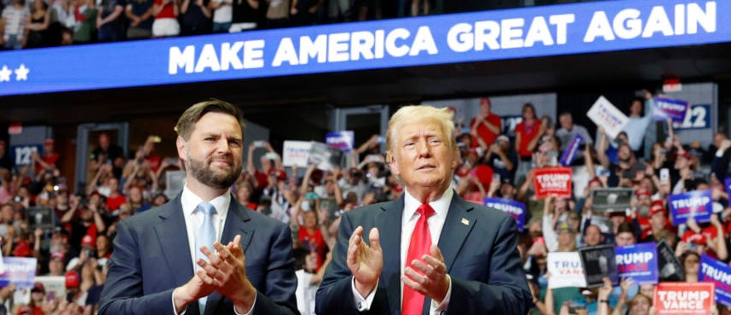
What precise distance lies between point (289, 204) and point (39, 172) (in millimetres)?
4891

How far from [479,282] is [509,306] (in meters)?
0.11

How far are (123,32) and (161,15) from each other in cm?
60

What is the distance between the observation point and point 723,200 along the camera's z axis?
10.9 meters

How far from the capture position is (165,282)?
3559 millimetres

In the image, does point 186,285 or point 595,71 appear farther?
point 595,71

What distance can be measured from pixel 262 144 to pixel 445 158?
1136 cm

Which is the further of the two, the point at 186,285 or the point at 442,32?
the point at 442,32

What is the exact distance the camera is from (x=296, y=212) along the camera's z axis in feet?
40.5

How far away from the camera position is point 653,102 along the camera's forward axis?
13.1 metres

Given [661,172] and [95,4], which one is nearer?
[661,172]

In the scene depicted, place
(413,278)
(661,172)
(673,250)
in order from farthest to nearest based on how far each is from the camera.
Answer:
1. (661,172)
2. (673,250)
3. (413,278)

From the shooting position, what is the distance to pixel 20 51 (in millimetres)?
15120

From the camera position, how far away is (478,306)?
10.9ft

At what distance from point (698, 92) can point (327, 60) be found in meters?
4.46

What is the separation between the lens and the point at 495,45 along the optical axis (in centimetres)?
1267

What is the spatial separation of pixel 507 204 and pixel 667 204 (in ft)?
4.88

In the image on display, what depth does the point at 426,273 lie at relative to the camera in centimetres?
318

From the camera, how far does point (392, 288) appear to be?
351 centimetres

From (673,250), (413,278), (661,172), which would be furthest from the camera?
(661,172)

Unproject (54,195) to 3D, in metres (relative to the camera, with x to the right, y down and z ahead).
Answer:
(-3.77, 0.46, 14.52)

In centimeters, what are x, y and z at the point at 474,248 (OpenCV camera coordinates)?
(33, 27, 355)

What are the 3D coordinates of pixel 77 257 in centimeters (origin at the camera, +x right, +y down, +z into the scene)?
(-305, 106, 1267)
